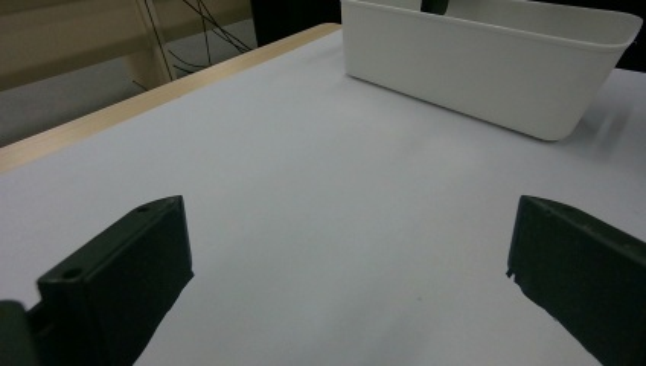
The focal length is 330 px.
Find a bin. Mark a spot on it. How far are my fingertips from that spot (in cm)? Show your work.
Where the fingertips would meet: pixel (351, 205), depth ≈ 11.4 cm
Bin: pixel (488, 61), depth ≈ 31.0 cm
Ahead = object depth − fingertip depth = 31.0 − 11.4 = 19.6 cm
Right of the fingertips ≈ 14.6 cm
Down from the fingertips ≈ -12.2 cm
Total distance = √(ahead² + right² + down²) = √(19.6² + 14.6² + (-12.2)²) = 27.3 cm
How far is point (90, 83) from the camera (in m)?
1.988
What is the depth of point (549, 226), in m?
0.077
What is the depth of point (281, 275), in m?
0.217
